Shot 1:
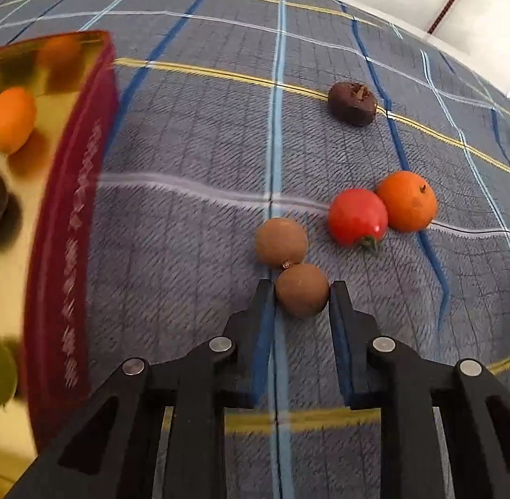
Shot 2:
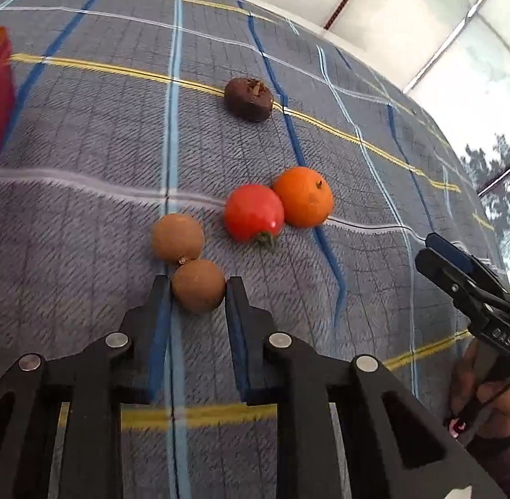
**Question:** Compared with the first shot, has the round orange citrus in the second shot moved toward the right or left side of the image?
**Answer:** left

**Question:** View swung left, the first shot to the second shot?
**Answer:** no

